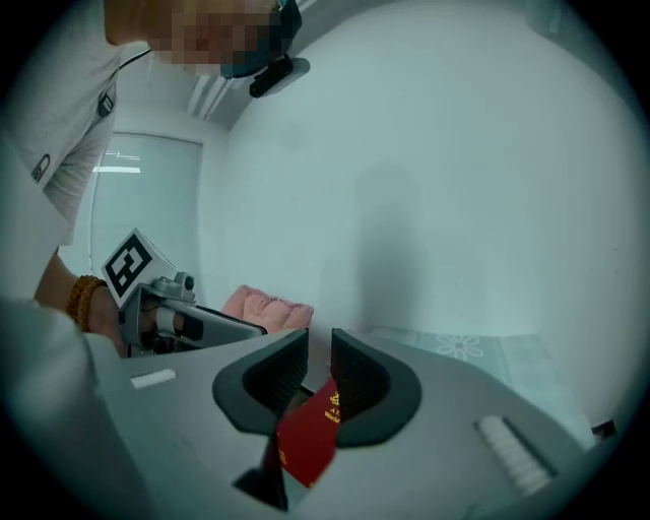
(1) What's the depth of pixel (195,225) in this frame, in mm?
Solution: It's 1337 mm away.
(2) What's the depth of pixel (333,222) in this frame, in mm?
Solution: It's 699 mm away.
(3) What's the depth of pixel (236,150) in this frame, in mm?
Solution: It's 1374 mm away.
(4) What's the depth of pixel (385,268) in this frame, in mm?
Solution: It's 563 mm away.
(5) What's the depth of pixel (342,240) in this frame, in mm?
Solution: It's 675 mm away.
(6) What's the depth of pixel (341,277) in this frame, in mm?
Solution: It's 691 mm away.
